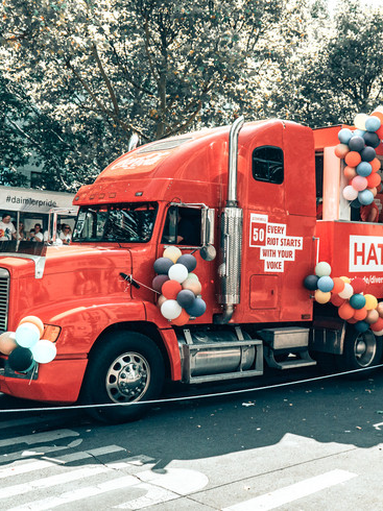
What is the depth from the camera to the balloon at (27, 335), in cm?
605.9
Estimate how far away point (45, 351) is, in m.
6.125
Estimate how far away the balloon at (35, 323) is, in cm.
618.0
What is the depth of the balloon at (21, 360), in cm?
619.5
